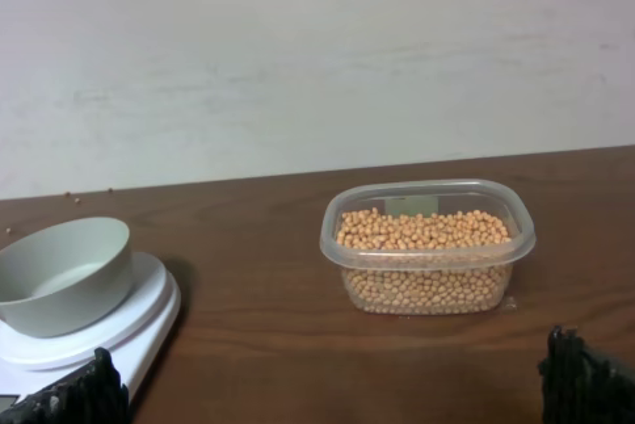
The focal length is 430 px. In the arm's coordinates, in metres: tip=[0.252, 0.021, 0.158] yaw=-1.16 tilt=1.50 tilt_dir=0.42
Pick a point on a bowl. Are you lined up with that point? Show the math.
Bowl: at (26, 276)
Spot straight below the gripper: below the image
Gap right in the image ~ -0.270 m
Gap up in the image ~ 0.236 m
Image right, in the arm's axes = (cos(yaw), sin(yaw)) = (cos(-1.16), sin(-1.16)) = (0.399, -0.917)
Image up, in the arm's axes = (-sin(yaw), cos(yaw)) = (0.917, 0.399)
Move = gap right * image right + gap up * image up = -0.270 * (0.399, -0.917) + 0.236 * (0.917, 0.399) = (0.109, 0.342) m
Goal = tip + move = (0.252, 0.021) + (0.109, 0.342) = (0.361, 0.363) m
Length of the move = sqrt(0.109**2 + 0.342**2) = 0.359 m
Lined up (within 0.02 m)? 0.359 >= 0.02, so no
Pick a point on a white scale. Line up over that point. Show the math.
White scale: at (20, 362)
Spot straight below the gripper: below the image
Gap right in the image ~ -0.239 m
Gap up in the image ~ 0.158 m
Image right, in the arm's axes = (cos(yaw), sin(yaw)) = (cos(-1.16), sin(-1.16)) = (0.399, -0.917)
Image up, in the arm's axes = (-sin(yaw), cos(yaw)) = (0.917, 0.399)
Move = gap right * image right + gap up * image up = -0.239 * (0.399, -0.917) + 0.158 * (0.917, 0.399) = (0.050, 0.282) m
Goal = tip + move = (0.252, 0.021) + (0.050, 0.282) = (0.302, 0.303) m
Length of the move = sqrt(0.050**2 + 0.282**2) = 0.286 m
Already lined up (within 0.02 m)? 0.286 >= 0.02, so no
